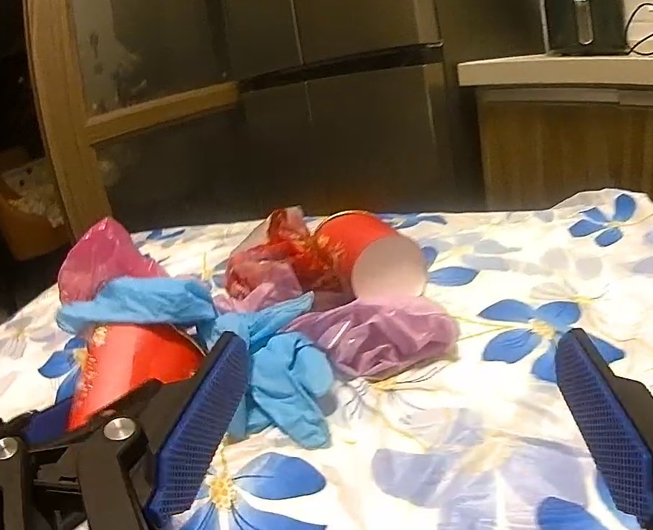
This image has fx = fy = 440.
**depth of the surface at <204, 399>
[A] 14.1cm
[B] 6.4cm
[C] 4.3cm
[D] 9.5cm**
D

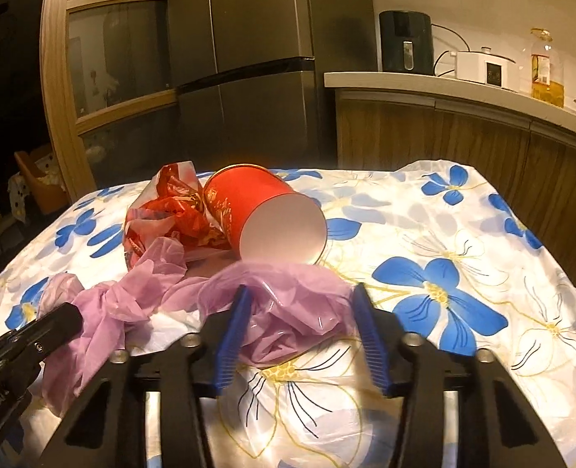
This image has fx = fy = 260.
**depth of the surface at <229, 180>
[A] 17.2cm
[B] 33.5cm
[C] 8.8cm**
A

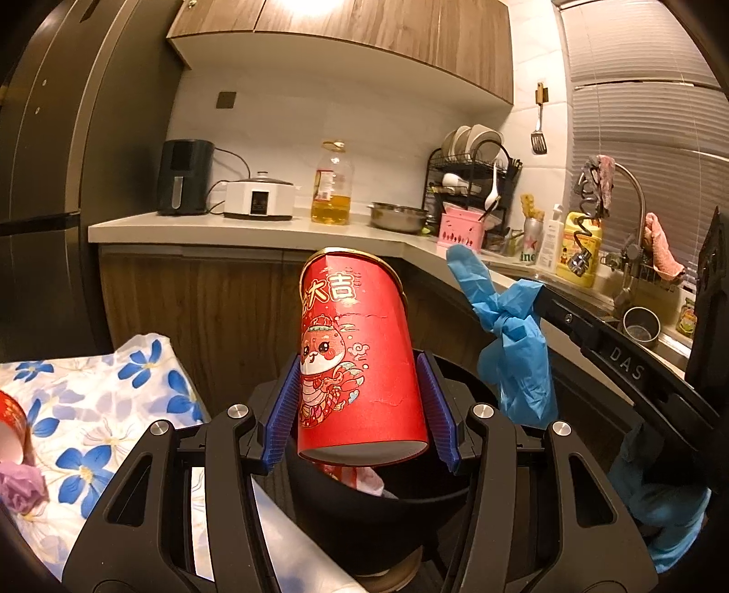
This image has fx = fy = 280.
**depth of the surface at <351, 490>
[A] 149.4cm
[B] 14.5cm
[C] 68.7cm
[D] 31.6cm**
B

